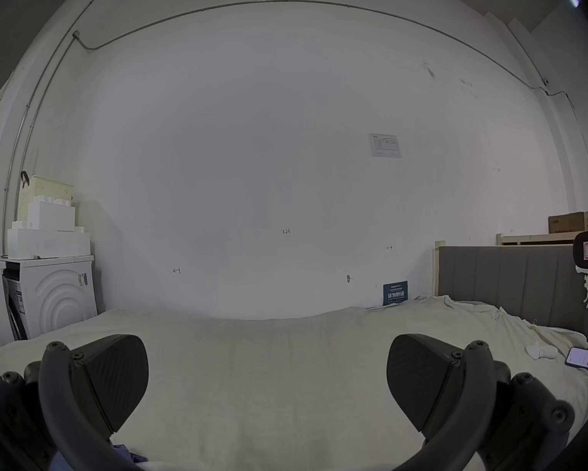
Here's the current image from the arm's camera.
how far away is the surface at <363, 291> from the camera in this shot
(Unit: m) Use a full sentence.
In this image, the depth of the surface at <363, 291> is roughly 1.20 meters.
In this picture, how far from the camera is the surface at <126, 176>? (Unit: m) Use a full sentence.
The depth at the surface at <126, 176> is 1.11 meters.
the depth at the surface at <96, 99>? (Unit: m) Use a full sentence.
The depth of the surface at <96, 99> is 1.08 meters.
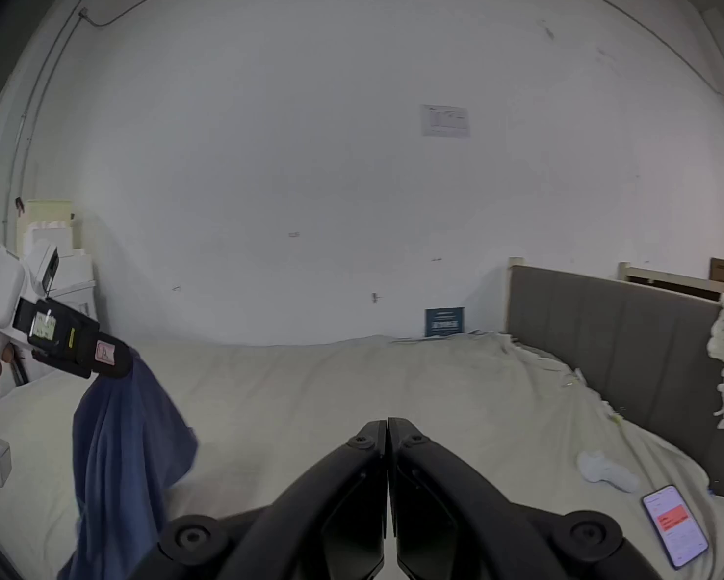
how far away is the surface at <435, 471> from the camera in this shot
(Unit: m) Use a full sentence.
In this image, the depth of the surface at <435, 471> is roughly 0.07 meters.
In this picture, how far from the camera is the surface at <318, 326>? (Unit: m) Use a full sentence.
The depth at the surface at <318, 326> is 1.21 meters.
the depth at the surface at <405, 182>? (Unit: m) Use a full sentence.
The depth of the surface at <405, 182> is 1.12 meters.
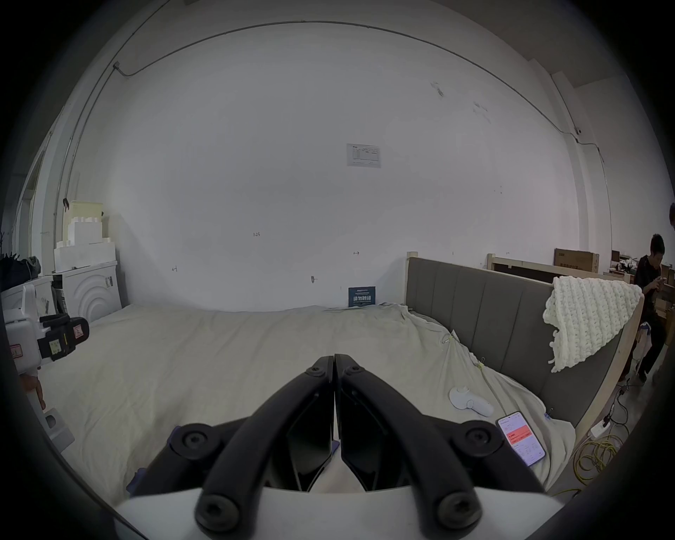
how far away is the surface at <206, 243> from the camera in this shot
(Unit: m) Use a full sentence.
In this image, the depth of the surface at <206, 243> is roughly 1.09 meters.
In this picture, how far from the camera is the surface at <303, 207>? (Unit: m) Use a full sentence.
The depth at the surface at <303, 207> is 1.15 meters.
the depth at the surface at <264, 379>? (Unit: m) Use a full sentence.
The depth of the surface at <264, 379> is 0.51 meters.
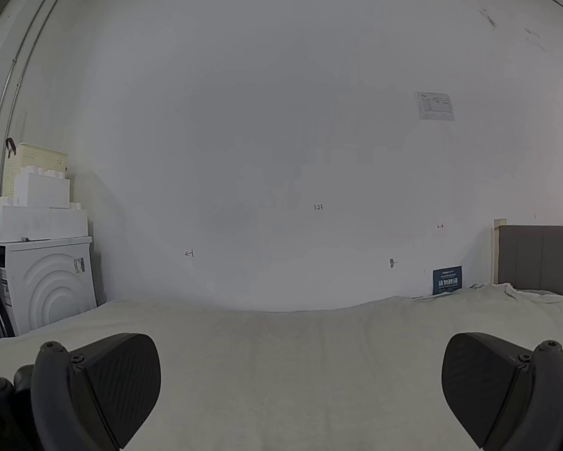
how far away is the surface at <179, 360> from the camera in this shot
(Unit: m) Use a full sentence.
In this image, the depth of the surface at <179, 360> is roughly 0.65 meters.
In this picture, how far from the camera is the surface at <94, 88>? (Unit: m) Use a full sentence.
The depth at the surface at <94, 88> is 1.30 meters.
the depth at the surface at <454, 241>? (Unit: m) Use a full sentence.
The depth of the surface at <454, 241> is 1.09 meters.
